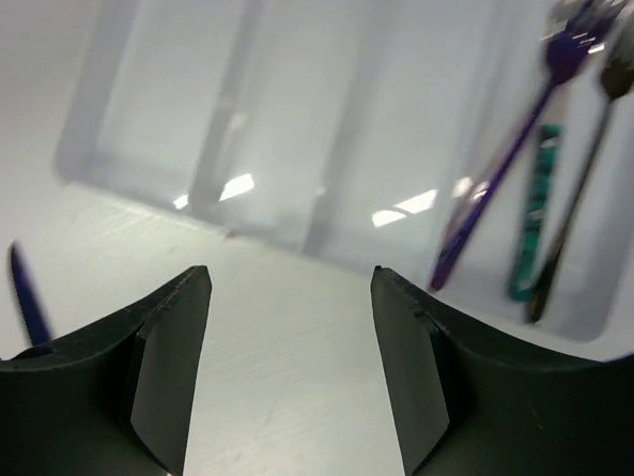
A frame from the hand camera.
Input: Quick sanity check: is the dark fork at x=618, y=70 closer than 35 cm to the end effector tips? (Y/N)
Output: Y
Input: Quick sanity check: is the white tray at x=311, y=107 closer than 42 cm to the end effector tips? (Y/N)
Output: Y
